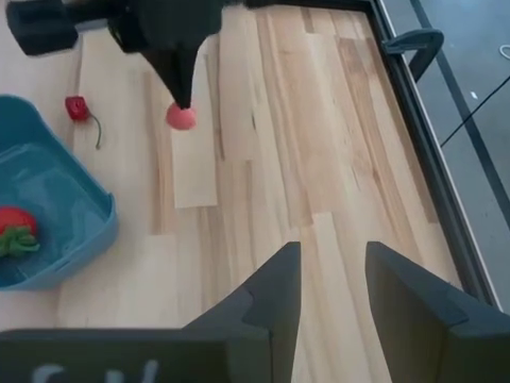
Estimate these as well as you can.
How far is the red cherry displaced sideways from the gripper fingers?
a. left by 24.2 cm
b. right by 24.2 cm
a.
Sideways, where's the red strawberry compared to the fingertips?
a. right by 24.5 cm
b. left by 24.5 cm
b.
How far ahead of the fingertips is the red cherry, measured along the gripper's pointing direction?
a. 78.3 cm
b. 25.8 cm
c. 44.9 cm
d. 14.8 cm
b.
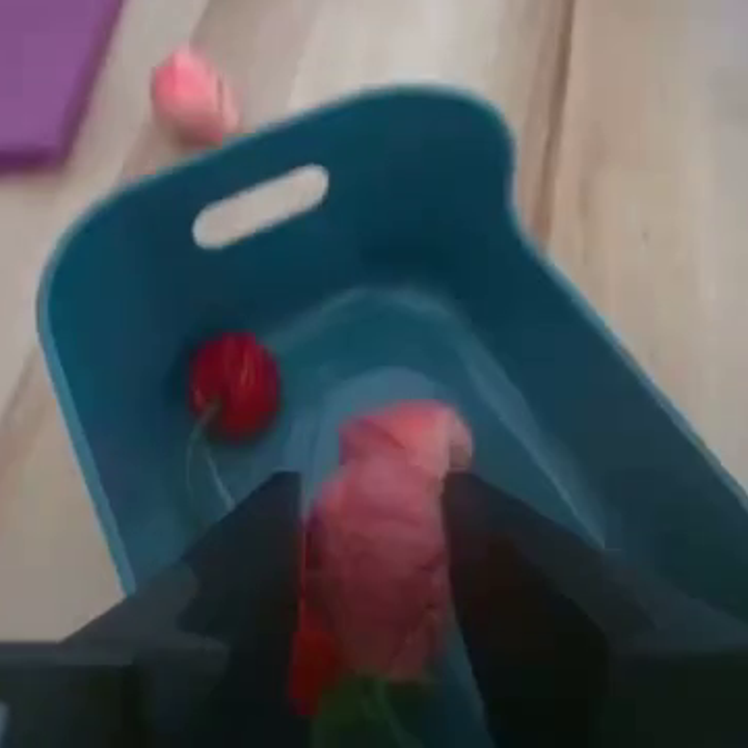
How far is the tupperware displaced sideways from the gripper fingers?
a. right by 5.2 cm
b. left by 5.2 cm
b.
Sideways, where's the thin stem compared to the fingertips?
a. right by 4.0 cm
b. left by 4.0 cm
b.
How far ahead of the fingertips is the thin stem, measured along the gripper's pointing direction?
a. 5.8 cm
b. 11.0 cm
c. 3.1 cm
a.
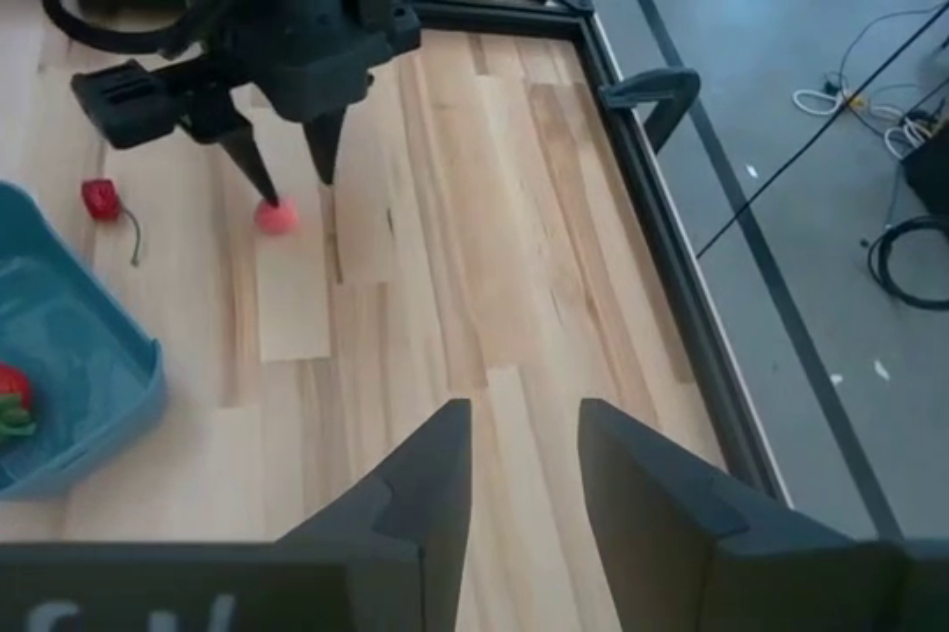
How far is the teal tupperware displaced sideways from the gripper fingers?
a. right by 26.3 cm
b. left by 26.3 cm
b.
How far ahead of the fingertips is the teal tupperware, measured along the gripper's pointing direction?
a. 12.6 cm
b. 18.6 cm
b.
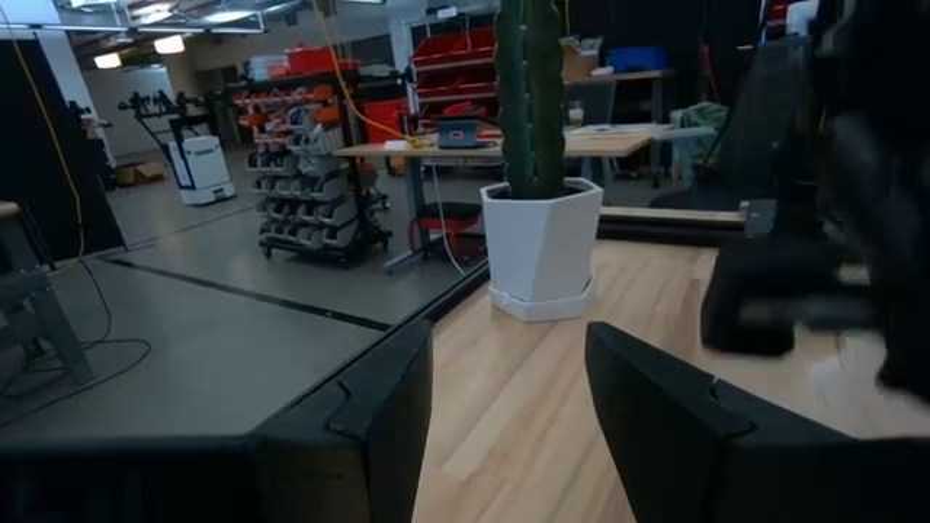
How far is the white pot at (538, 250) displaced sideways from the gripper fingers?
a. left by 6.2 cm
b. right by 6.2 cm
b.
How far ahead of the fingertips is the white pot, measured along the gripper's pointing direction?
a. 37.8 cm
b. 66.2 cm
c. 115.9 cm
a.
